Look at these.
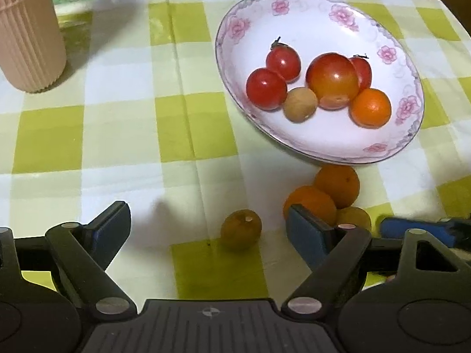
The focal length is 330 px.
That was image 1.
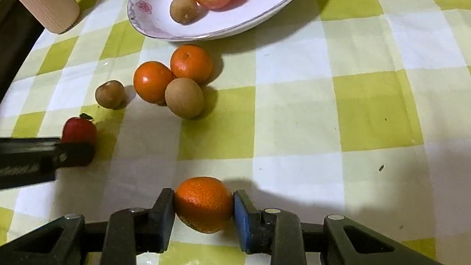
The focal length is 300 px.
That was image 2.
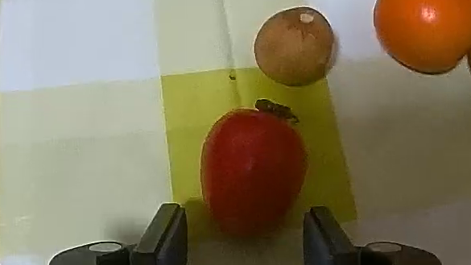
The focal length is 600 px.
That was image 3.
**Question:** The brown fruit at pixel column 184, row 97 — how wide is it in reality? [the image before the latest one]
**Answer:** 0.027 m

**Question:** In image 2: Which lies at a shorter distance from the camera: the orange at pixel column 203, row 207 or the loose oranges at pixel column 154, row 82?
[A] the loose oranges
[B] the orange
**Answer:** [B]

